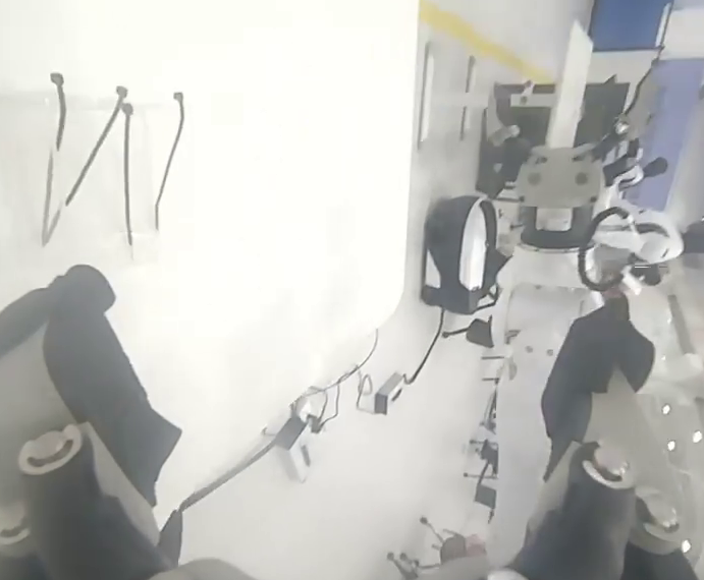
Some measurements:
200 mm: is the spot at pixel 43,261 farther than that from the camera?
Yep
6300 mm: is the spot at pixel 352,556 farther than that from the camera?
Nope
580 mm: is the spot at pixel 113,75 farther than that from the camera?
Nope
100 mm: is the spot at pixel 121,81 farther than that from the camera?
Yep
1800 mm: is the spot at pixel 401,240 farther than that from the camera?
Nope
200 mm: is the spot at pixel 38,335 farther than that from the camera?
Nope
